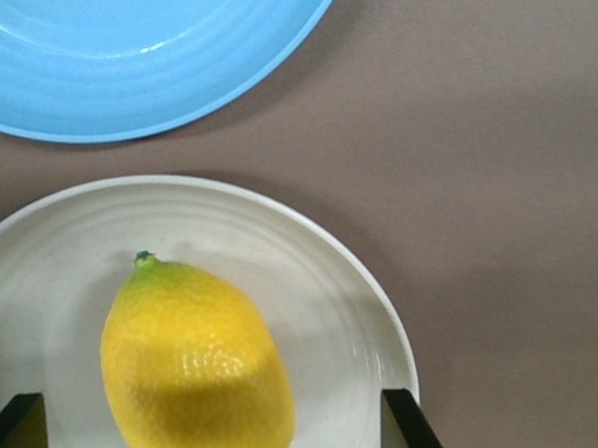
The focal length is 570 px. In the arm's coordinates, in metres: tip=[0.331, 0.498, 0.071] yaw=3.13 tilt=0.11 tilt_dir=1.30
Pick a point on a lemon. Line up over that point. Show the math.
Lemon: at (195, 379)
Spot straight below the gripper: (218, 379)
Error right in the image ~ -0.007 m
Error up in the image ~ 0.001 m
Image right, in the arm's axes = (cos(yaw), sin(yaw)) = (cos(3.13), sin(3.13)) = (-1.000, 0.012)
Image up, in the arm's axes = (-sin(yaw), cos(yaw)) = (-0.012, -1.000)
Move = error right * image right + error up * image up = -0.007 * (-1.000, 0.012) + 0.001 * (-0.012, -1.000) = (0.007, -0.001) m
Goal = tip + move = (0.331, 0.498) + (0.007, -0.001) = (0.338, 0.497) m
Distance to move = sqrt(0.007**2 + (-0.001)**2) = 0.007 m
Lined up before the move (within 0.02 m)? 0.007 < 0.02, so yes
